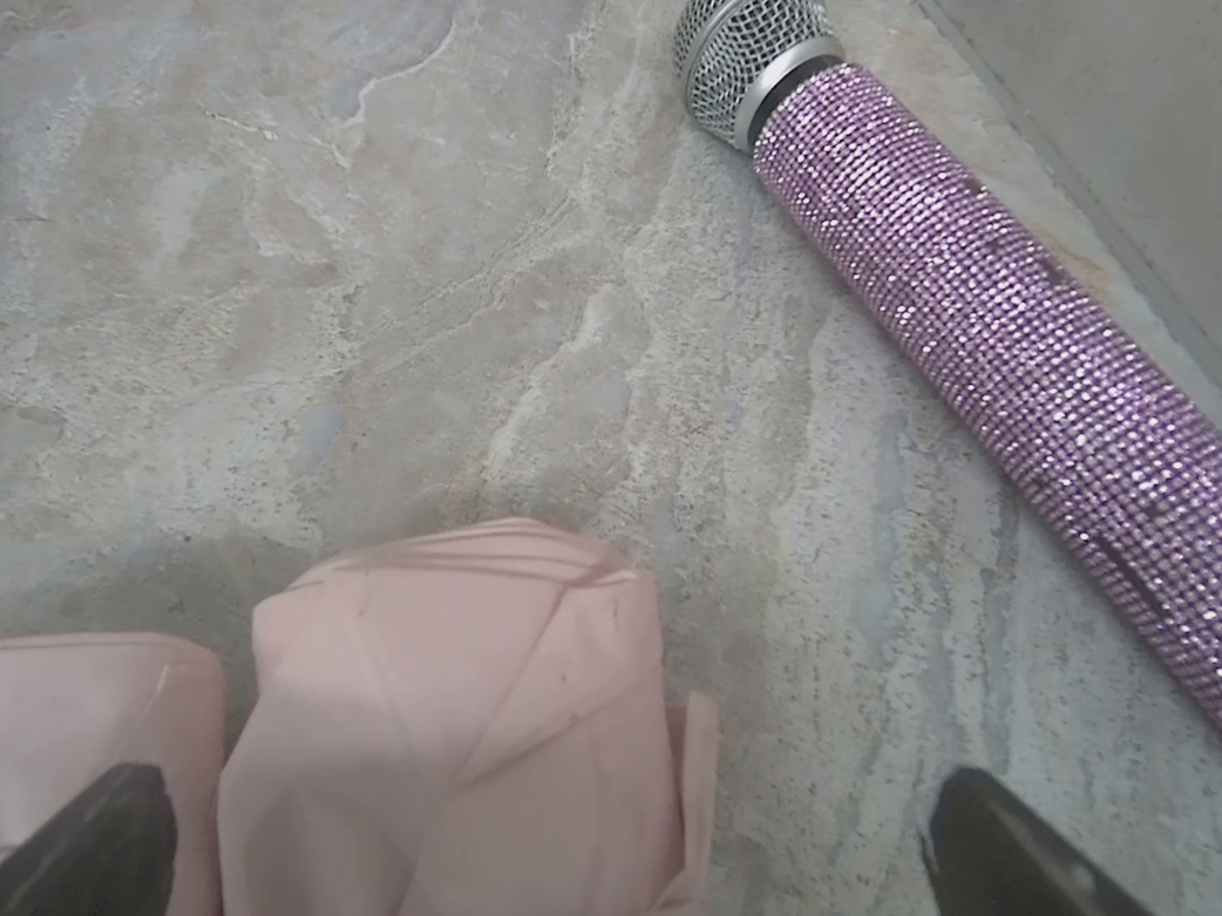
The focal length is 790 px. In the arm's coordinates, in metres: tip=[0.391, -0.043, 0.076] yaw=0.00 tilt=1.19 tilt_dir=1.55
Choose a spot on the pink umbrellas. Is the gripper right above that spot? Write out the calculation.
Pink umbrellas: pixel (446, 737)
Spot straight below the gripper: (519, 895)
Gap right in the picture ≈ -0.013 m
Gap up in the picture ≈ 0.011 m
Picture right, in the arm's axes = (cos(yaw), sin(yaw)) = (cos(0.00), sin(0.00)) = (1.000, 0.000)
Picture up, in the arm's axes = (-sin(yaw), cos(yaw)) = (0.000, 1.000)
Move = gap right * picture right + gap up * picture up = -0.013 * (1.000, 0.000) + 0.011 * (0.000, 1.000) = (-0.013, 0.011) m
Target = tip + move = (0.391, -0.043) + (-0.013, 0.011) = (0.378, -0.032) m
Distance to move = sqrt((-0.013)^2 + 0.011^2) = 0.017 m
Lined up (within 0.02 m)? 0.017 < 0.02, so yes
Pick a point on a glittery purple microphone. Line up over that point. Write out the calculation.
Glittery purple microphone: pixel (1032, 385)
Spot straight below the gripper: (519, 895)
Gap right in the picture ≈ 0.114 m
Gap up in the picture ≈ 0.090 m
Picture right, in the arm's axes = (cos(yaw), sin(yaw)) = (cos(0.00), sin(0.00)) = (1.000, 0.000)
Picture up, in the arm's axes = (-sin(yaw), cos(yaw)) = (0.000, 1.000)
Move = gap right * picture right + gap up * picture up = 0.114 * (1.000, 0.000) + 0.090 * (0.000, 1.000) = (0.114, 0.090) m
Target = tip + move = (0.391, -0.043) + (0.114, 0.090) = (0.505, 0.047) m
Distance to move = sqrt(0.114^2 + 0.090^2) = 0.145 m
Lined up before moving (within 0.02 m)? 0.145 >= 0.02, so no
